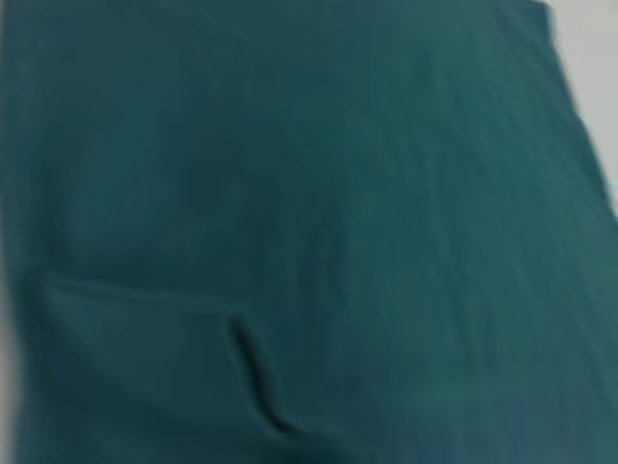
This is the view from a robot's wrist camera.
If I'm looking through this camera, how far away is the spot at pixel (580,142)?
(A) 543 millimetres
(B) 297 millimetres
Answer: (A)
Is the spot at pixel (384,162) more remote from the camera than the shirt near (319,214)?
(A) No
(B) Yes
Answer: (B)
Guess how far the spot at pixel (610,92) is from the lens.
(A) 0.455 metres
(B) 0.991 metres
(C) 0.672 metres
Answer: (C)
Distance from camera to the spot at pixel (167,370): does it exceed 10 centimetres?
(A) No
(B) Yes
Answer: (B)
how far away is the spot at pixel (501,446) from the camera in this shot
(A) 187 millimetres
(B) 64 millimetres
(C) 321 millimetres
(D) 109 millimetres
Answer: (C)
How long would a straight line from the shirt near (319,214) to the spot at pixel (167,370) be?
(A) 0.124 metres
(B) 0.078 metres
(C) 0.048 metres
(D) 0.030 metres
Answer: (A)
